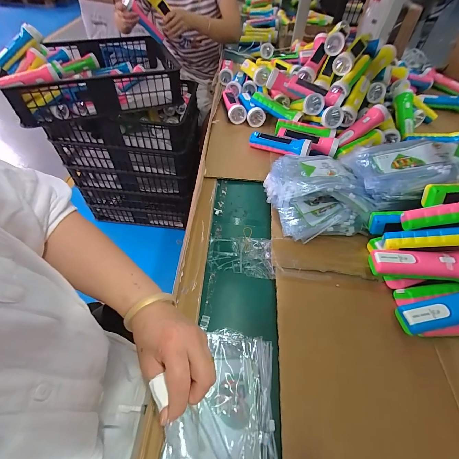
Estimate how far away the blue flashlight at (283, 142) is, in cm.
67.0
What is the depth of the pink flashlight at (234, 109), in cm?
80.5
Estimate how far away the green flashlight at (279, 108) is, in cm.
74.0
